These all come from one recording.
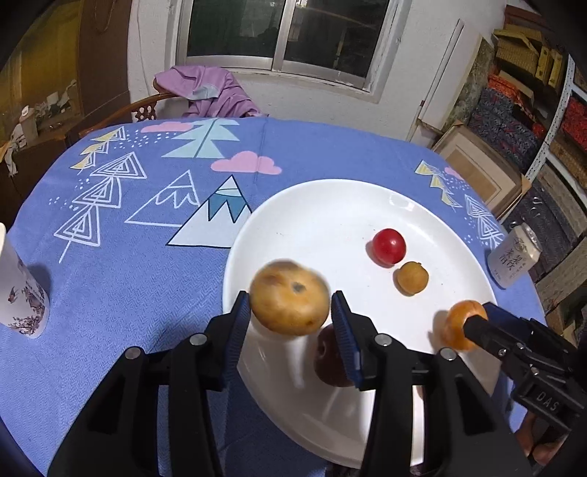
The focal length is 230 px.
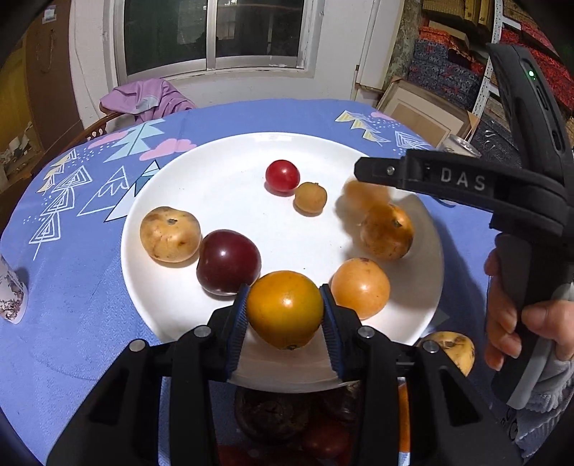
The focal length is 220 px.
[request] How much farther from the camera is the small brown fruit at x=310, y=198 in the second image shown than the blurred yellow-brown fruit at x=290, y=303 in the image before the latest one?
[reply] 7.9 centimetres.
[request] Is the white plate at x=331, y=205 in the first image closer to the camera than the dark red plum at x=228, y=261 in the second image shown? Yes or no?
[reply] No.
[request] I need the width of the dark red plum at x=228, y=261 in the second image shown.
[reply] 3.7 centimetres.
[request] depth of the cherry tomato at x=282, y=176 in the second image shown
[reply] 19.4 centimetres.
